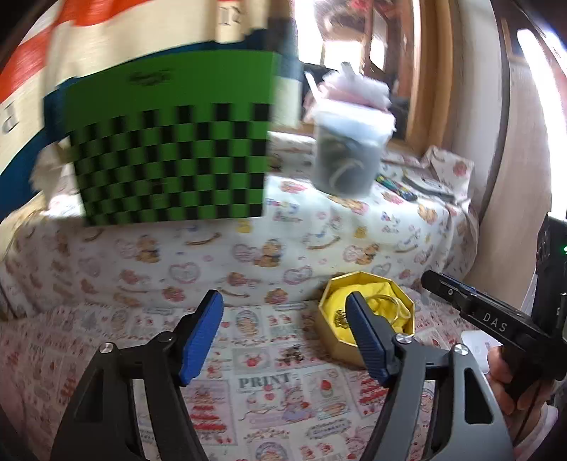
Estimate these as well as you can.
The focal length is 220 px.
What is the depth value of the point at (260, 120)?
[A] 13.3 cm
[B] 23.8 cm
[A] 13.3 cm
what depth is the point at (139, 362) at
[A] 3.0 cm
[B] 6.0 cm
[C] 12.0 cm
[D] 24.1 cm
[B] 6.0 cm
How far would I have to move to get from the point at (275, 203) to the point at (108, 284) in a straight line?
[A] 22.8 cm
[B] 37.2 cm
[A] 22.8 cm
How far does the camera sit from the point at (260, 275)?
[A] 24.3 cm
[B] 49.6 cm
[A] 24.3 cm
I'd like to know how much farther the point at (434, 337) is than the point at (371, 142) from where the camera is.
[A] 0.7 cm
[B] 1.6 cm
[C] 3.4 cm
[C] 3.4 cm
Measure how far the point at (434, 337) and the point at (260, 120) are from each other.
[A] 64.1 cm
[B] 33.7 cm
[B] 33.7 cm
